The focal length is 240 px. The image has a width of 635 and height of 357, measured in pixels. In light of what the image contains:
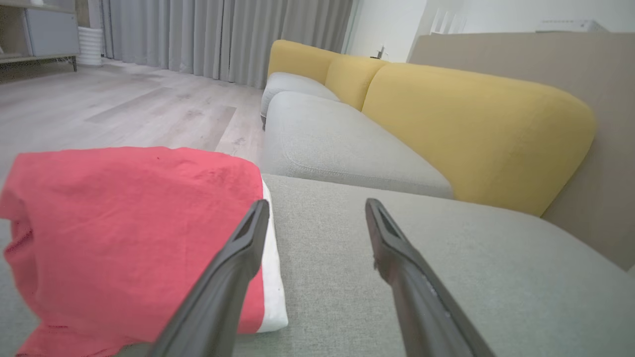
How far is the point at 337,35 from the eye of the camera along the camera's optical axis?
10.690ft

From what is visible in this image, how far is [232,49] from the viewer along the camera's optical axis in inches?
122.27

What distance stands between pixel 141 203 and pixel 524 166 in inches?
33.87

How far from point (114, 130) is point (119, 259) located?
1520mm

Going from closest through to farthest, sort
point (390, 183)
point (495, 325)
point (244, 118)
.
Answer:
1. point (495, 325)
2. point (390, 183)
3. point (244, 118)

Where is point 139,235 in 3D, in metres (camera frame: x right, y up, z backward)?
(-0.116, -0.030, -0.153)

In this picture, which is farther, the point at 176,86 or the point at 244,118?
the point at 176,86

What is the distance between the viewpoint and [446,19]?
1550 mm

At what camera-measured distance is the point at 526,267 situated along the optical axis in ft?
1.144

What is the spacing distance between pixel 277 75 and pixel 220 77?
1.552 meters

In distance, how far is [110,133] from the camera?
1222mm

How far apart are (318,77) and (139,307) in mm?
2828

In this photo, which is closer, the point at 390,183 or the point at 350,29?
the point at 390,183

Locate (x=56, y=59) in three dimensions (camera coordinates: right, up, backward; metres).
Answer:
(-2.493, 1.235, -2.138)

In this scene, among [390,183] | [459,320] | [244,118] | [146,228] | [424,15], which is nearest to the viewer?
[459,320]

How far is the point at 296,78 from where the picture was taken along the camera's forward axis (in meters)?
2.140

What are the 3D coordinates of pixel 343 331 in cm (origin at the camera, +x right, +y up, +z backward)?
(2.2, -12.3, -20.5)

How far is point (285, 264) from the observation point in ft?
0.826

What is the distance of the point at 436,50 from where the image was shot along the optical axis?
4.771 ft

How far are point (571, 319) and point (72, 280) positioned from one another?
482 millimetres

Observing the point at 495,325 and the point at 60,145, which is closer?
the point at 495,325

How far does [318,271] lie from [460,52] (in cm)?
151.2

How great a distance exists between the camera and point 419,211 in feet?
1.401
